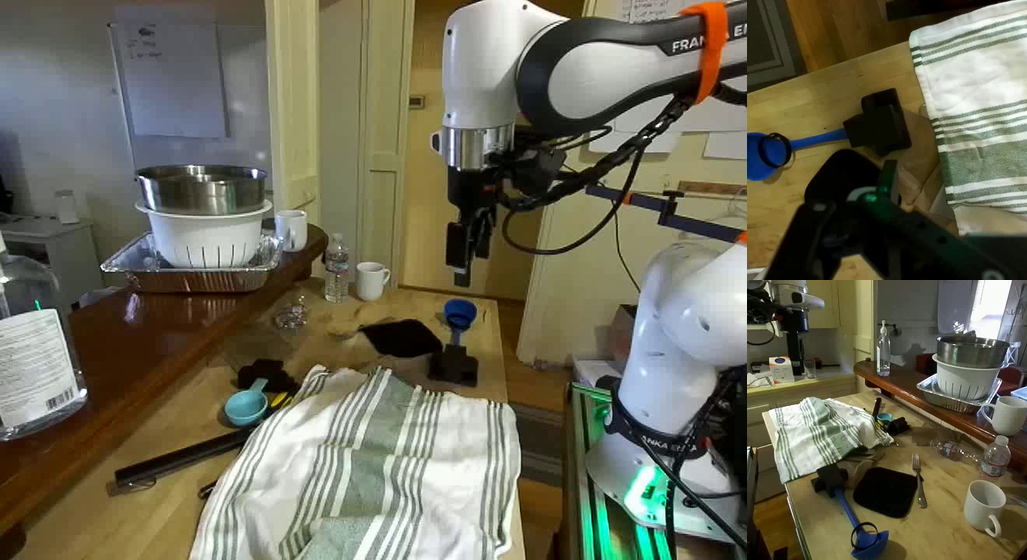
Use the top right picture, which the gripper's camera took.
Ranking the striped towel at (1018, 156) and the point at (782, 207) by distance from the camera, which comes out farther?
That's the point at (782, 207).
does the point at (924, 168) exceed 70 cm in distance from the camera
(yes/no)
No
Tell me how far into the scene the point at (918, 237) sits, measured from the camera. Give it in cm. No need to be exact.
The depth is 8 cm.
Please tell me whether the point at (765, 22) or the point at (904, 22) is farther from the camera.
The point at (765, 22) is further.
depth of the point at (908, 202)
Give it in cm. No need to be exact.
The depth is 51 cm.
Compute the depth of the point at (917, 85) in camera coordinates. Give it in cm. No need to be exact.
It's roughly 44 cm from the lens.
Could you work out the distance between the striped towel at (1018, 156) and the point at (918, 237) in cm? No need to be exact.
I'd say 38 cm.
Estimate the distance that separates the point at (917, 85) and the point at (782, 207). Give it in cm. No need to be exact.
~37 cm
